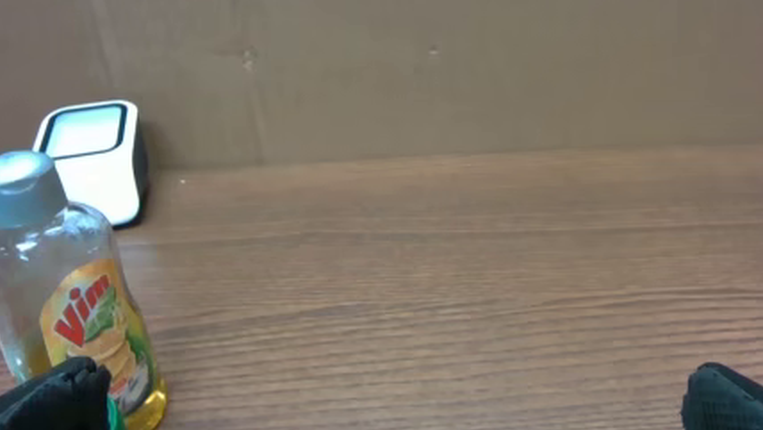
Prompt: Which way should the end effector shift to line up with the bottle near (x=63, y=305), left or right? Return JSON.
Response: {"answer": "left"}

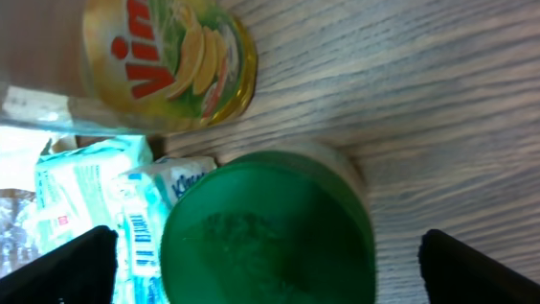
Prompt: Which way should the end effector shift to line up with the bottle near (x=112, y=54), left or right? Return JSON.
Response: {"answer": "left"}

